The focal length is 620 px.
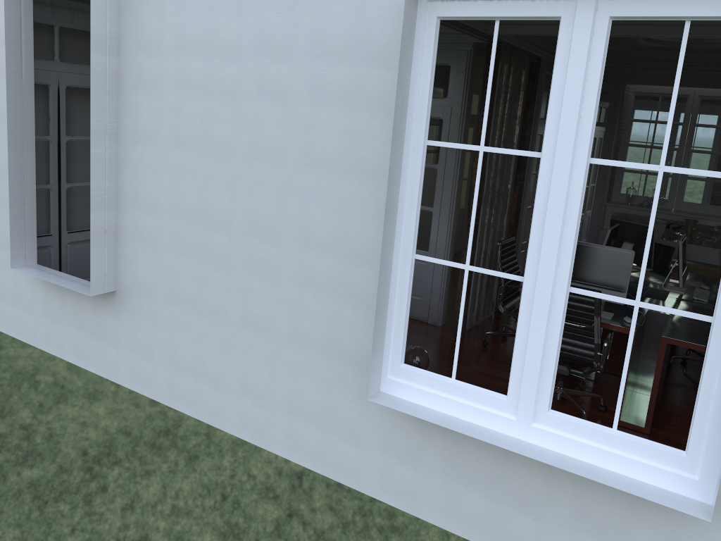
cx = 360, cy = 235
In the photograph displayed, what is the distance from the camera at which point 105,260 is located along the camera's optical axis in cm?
428

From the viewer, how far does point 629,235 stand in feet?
20.4

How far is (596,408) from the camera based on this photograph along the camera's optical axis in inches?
188

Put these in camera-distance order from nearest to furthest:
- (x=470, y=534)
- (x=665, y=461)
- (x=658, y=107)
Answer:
(x=665, y=461) → (x=470, y=534) → (x=658, y=107)

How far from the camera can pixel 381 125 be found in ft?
10.3

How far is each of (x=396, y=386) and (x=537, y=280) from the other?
92 centimetres

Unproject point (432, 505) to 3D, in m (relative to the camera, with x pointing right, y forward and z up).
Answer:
(0.38, 3.26, -1.41)

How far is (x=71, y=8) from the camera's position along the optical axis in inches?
216

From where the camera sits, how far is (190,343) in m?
4.07

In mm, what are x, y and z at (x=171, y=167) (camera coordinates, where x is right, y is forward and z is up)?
(-1201, 3959, 434)

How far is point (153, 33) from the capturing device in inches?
153

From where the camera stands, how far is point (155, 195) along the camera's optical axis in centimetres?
407

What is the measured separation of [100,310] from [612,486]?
140 inches

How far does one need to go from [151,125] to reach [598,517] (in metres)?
3.34

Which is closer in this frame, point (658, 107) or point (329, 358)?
point (329, 358)

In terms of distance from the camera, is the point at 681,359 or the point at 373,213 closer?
the point at 373,213

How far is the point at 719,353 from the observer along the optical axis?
2.37 m

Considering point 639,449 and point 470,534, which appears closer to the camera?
point 639,449

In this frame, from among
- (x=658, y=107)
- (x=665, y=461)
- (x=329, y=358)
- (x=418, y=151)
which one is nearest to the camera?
(x=665, y=461)

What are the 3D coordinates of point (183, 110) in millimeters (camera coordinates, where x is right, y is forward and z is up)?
(-1091, 3840, 772)

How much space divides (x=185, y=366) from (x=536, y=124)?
4.64m

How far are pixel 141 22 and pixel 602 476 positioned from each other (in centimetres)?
361

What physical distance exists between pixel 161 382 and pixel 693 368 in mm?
4697
